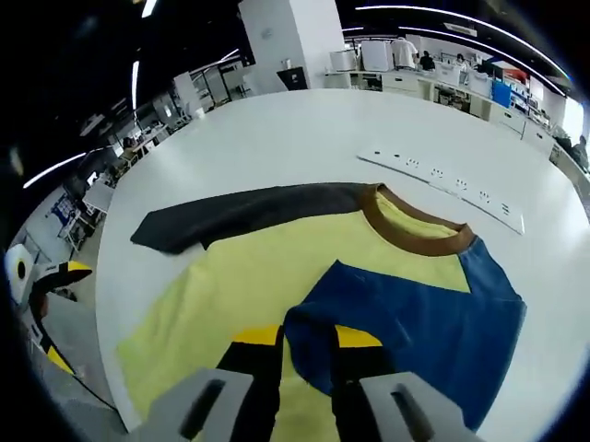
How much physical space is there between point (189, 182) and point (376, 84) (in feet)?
13.914

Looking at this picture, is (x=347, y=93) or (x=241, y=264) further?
(x=347, y=93)

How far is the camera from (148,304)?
0.623 ft

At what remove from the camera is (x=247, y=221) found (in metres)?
0.238

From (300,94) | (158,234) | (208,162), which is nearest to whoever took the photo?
(158,234)

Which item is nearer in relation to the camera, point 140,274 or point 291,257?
point 291,257

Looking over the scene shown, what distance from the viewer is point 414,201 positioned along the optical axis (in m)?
0.213

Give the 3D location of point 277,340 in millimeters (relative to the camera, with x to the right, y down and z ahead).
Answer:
(-13, 49, 82)

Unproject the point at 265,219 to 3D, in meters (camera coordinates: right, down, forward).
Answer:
(-0.049, -0.020, 0.235)

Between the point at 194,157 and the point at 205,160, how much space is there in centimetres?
9.9

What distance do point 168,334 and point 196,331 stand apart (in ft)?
0.158

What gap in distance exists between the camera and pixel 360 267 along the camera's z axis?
170 mm

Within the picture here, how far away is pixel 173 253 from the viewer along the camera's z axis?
24.0 cm

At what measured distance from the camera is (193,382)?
0.138 feet

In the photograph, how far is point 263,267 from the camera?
0.628ft

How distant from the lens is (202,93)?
13.916 feet

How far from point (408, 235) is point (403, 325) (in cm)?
9.3
